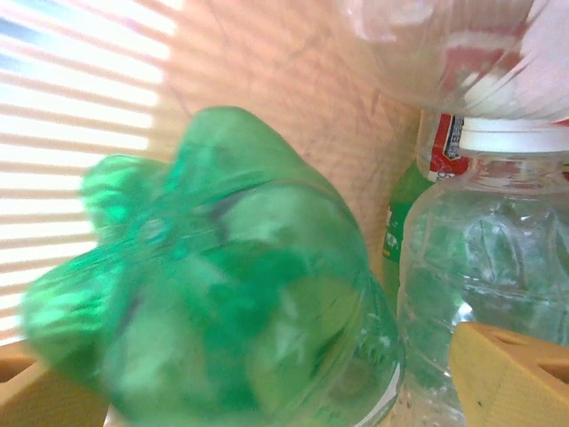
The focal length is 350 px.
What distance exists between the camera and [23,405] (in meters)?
0.062

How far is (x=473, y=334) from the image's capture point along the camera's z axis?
0.272 feet

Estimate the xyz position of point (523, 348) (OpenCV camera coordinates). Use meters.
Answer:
(0.052, 0.030, 0.075)

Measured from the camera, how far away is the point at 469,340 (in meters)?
0.084

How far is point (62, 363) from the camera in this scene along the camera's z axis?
0.072 metres

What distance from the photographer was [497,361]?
0.243ft

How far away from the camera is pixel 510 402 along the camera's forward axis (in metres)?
0.070

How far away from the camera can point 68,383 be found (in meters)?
0.073

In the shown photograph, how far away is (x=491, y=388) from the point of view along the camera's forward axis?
0.250ft

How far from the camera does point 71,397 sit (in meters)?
0.075

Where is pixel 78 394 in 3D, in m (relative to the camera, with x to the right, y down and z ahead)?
(-0.045, 0.041, 0.077)
